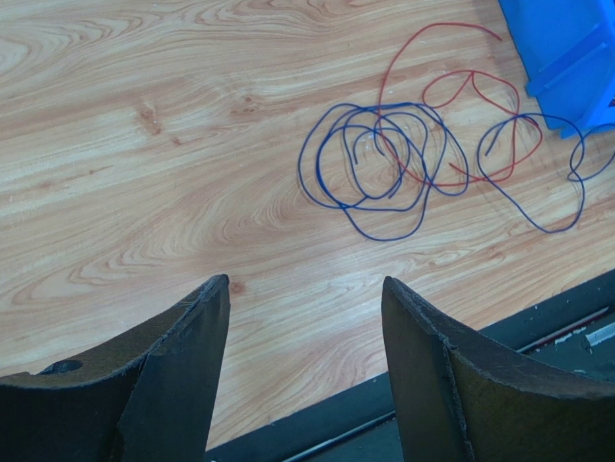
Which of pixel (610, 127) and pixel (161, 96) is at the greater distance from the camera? Pixel (610, 127).
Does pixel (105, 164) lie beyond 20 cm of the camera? Yep.
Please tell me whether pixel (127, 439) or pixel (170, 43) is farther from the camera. Pixel (170, 43).
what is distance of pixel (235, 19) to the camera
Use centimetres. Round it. Around 42 cm.
